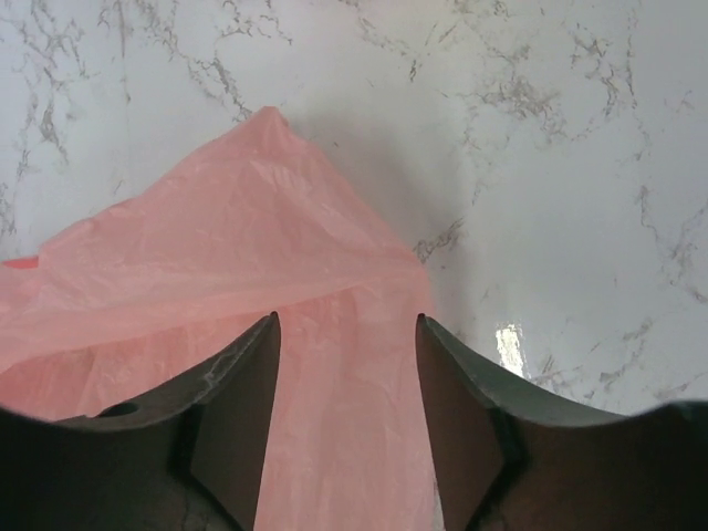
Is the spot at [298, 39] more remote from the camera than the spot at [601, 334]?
Yep.
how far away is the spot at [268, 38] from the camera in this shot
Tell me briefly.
That's 28.6 centimetres.
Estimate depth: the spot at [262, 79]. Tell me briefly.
Estimated at 28.5 centimetres.
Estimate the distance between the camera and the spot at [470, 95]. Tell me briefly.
It's roughly 25.2 centimetres from the lens.
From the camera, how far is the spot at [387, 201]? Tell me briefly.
About 26.1 centimetres.
